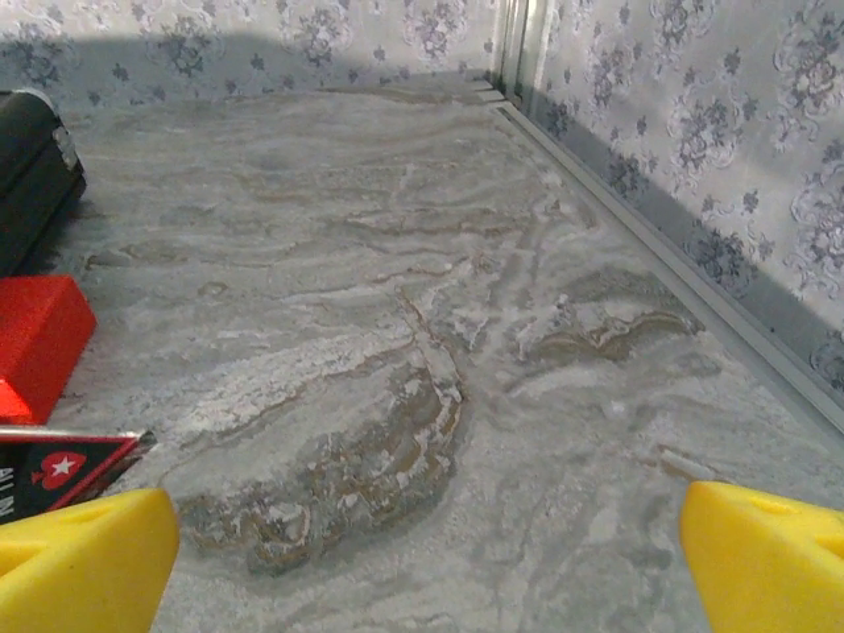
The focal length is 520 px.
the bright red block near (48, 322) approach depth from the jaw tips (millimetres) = 118
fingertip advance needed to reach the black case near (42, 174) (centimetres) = 20.6
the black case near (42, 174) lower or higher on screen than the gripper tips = higher
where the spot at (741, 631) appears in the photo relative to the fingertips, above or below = below
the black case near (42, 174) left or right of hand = left
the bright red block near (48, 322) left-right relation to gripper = left
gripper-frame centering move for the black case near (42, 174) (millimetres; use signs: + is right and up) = [-201, 25]
